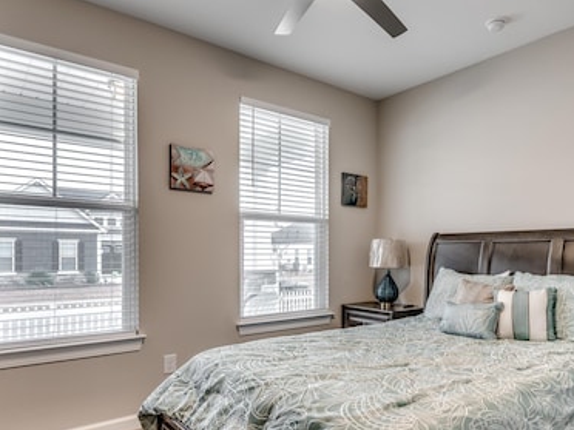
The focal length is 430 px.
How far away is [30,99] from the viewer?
298 cm

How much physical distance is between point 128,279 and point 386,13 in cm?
236

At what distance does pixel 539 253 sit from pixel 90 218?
3105 millimetres

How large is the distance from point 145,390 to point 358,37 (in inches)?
119

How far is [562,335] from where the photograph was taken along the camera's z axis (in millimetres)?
2267

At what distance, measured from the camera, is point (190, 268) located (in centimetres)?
340

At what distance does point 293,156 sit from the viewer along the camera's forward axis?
159 inches

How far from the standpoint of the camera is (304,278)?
13.2ft

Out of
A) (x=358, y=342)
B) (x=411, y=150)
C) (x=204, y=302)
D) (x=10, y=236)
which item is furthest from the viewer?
(x=411, y=150)

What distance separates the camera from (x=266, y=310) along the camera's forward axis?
375cm

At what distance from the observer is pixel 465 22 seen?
118 inches

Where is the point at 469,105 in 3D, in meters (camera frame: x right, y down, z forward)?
(1.60, -0.95, 3.66)

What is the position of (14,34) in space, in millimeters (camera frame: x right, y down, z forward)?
(-1557, -1039, 2947)

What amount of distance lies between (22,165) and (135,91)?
0.86 metres

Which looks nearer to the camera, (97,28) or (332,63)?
(97,28)

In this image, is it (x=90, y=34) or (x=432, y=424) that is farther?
(x=90, y=34)

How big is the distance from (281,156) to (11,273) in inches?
83.2

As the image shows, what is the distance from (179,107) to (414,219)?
2285 millimetres

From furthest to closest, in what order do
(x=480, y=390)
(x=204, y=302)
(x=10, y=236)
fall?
(x=204, y=302), (x=10, y=236), (x=480, y=390)

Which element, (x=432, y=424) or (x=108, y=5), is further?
(x=108, y=5)

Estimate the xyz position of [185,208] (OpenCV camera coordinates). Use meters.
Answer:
(-0.72, -0.03, 3.42)

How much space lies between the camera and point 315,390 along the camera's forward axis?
1.57 metres

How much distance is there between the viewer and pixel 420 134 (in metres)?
4.13
